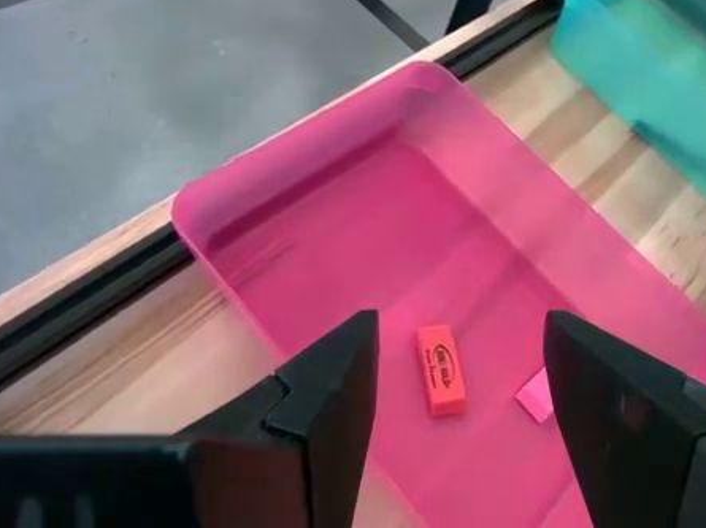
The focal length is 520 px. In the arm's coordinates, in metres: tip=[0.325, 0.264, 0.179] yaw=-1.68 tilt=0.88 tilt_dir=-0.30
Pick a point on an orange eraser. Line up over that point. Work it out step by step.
Orange eraser: pixel (441, 373)
Where the gripper would land: (365, 456)
Gap right in the picture ≈ 0.040 m
Gap up in the picture ≈ 0.045 m
Picture right, in the arm's axes = (cos(yaw), sin(yaw)) = (cos(-1.68), sin(-1.68)) = (-0.109, -0.994)
Picture up, in the arm's axes = (-sin(yaw), cos(yaw)) = (0.994, -0.109)
Move = gap right * picture right + gap up * picture up = 0.040 * (-0.109, -0.994) + 0.045 * (0.994, -0.109) = (0.040, -0.045) m
Goal = tip + move = (0.325, 0.264) + (0.040, -0.045) = (0.365, 0.219) m
Length of the move = sqrt(0.040^2 + (-0.045)^2) = 0.060 m
Lined up already (within 0.02 m)? 0.060 >= 0.02, so no
